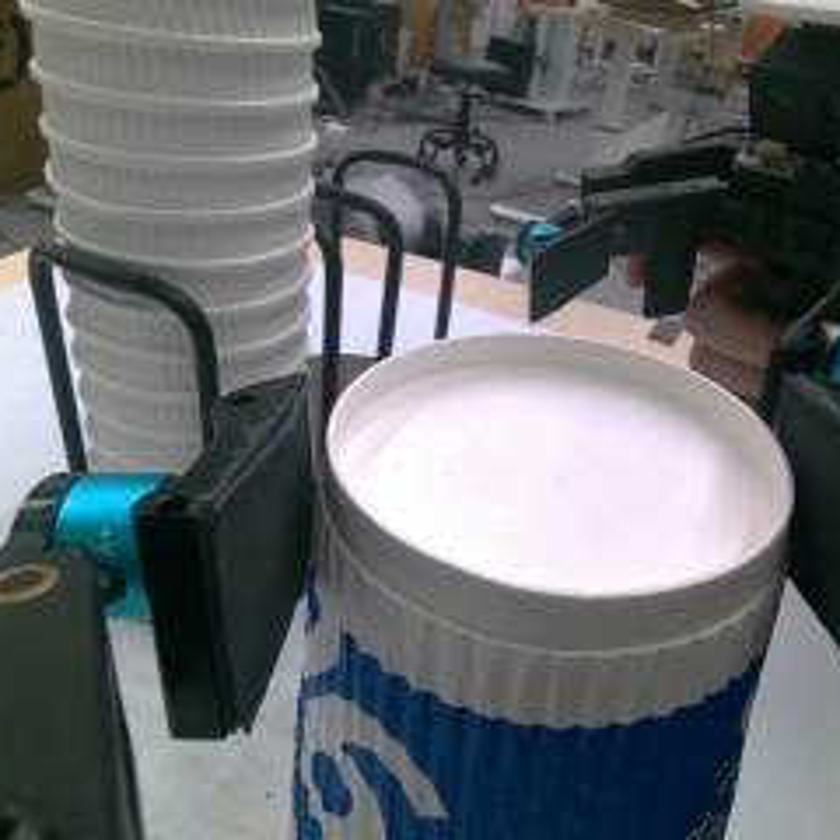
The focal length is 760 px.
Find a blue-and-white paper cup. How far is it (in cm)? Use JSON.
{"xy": [446, 680], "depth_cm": 7.7}
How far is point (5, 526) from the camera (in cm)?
29.8
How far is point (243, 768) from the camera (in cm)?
22.9
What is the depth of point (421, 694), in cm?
7.9
